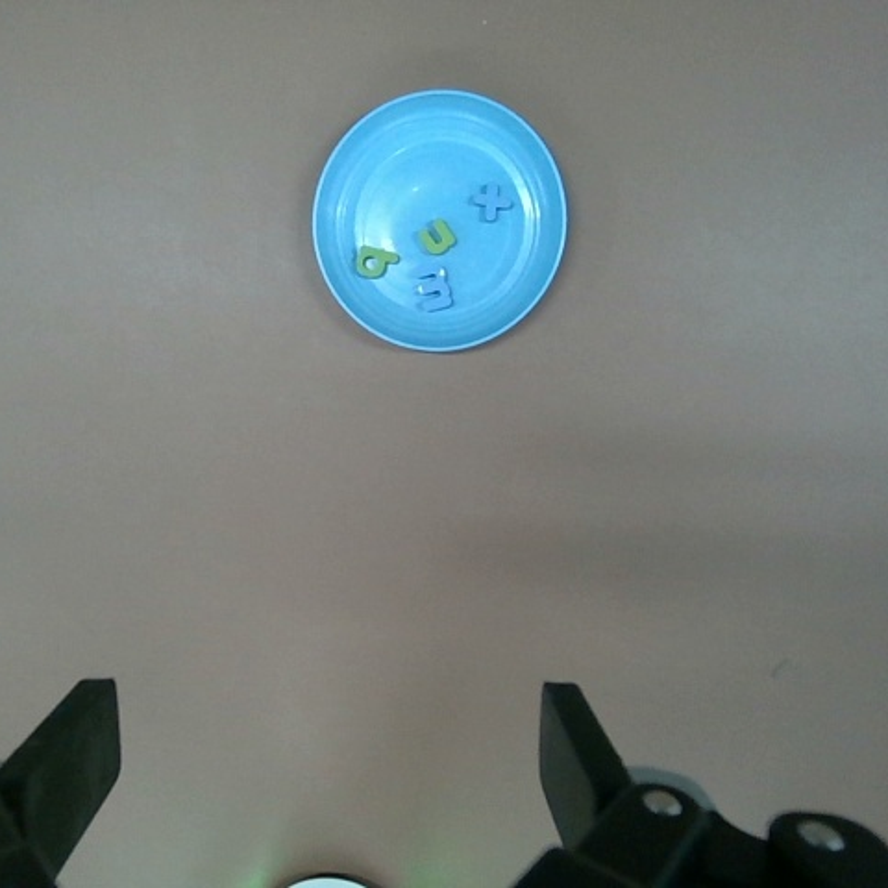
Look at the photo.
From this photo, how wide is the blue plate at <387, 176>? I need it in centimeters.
20.1 cm
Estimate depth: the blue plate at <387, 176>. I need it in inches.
22.8 in
